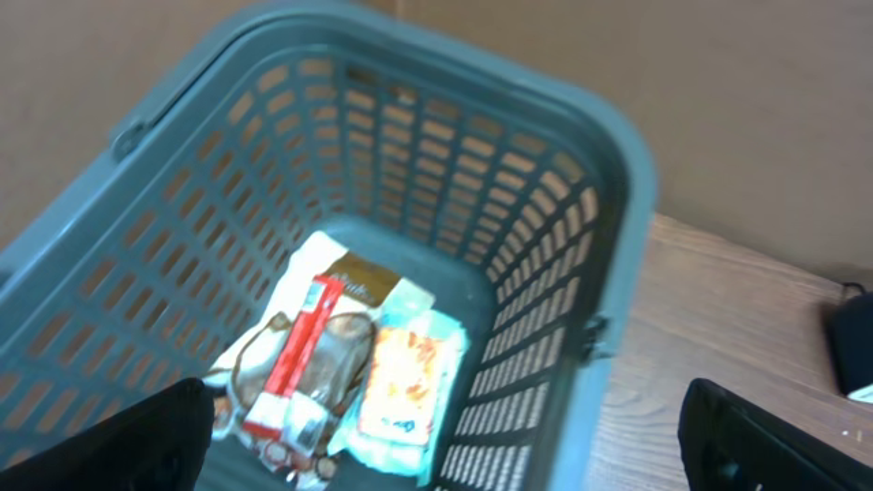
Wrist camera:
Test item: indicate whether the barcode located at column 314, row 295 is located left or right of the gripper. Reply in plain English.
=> To center on the barcode located at column 314, row 295, the arm must translate left.
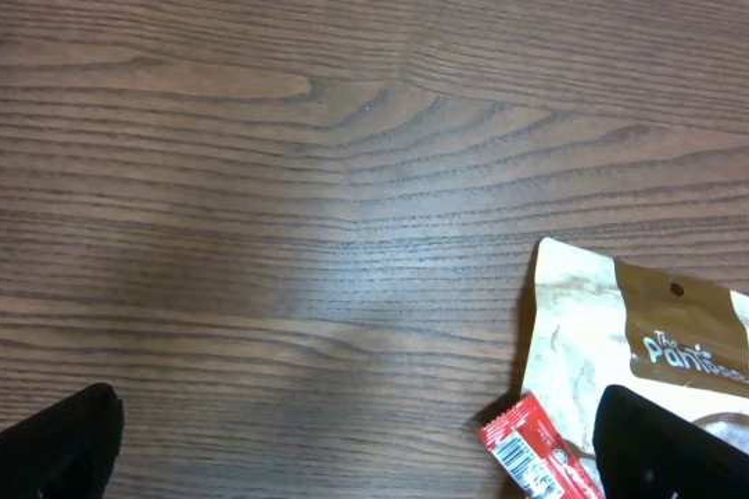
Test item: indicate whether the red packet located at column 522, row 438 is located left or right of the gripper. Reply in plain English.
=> To center on the red packet located at column 522, row 438, the arm must translate right.
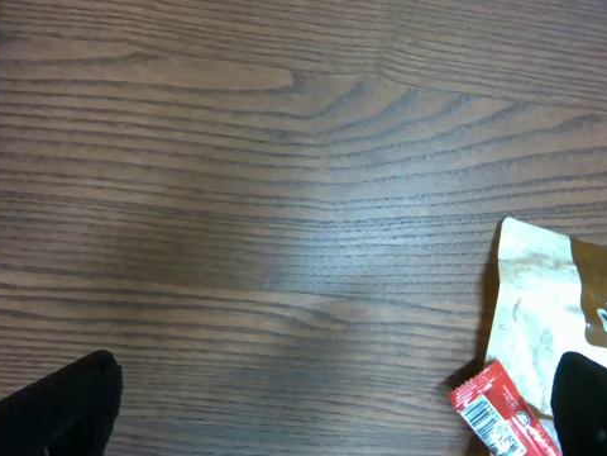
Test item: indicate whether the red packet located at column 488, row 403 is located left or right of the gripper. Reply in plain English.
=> To center on the red packet located at column 488, row 403, the arm must translate right.
